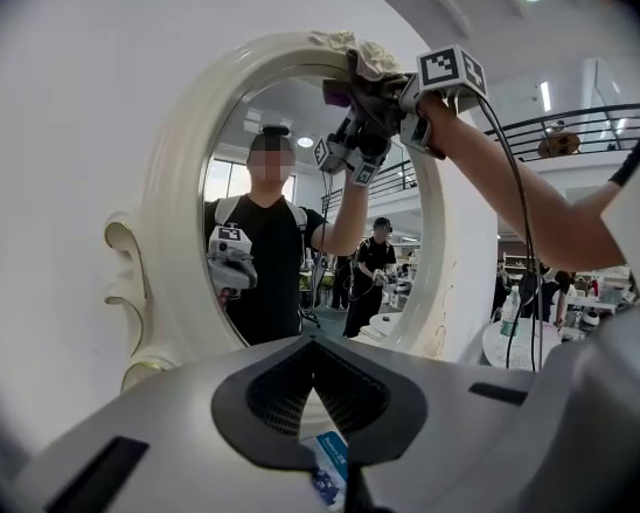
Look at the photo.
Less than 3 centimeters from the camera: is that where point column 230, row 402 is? no
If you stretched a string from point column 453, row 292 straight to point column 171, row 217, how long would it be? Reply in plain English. I'd say 58.9 centimeters.
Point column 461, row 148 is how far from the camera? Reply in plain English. I'd estimate 19.0 centimeters.
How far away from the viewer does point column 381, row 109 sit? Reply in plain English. About 25.3 centimeters.
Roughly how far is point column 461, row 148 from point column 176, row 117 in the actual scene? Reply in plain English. I'd say 34.4 centimeters.
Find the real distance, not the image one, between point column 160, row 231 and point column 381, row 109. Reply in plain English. About 37.1 centimeters.
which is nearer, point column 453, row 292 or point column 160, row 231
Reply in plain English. Point column 160, row 231 is nearer the lens.
